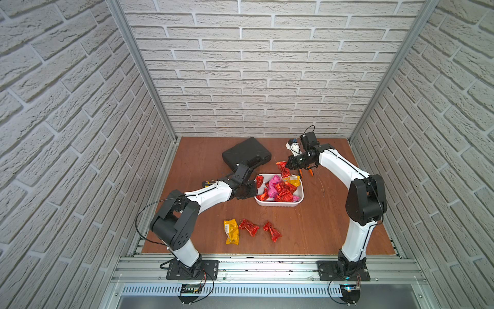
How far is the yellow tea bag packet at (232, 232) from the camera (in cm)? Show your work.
Edge pixels: (230, 219), (233, 244)
Physical size ≈ 10.5 cm
Apparent size = sqrt((233 - 230)^2 + (244 - 219)^2) = 25 px
Focal length ≈ 190 px
Distance from the camera = focal length * physical size / apparent size = 190 * 10.5 / 25 = 79.8 cm
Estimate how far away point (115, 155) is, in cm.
73.4
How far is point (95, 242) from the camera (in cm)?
65.1
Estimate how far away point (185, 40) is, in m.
0.813
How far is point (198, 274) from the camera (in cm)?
73.4
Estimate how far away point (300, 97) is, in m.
1.040
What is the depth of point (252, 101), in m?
1.063
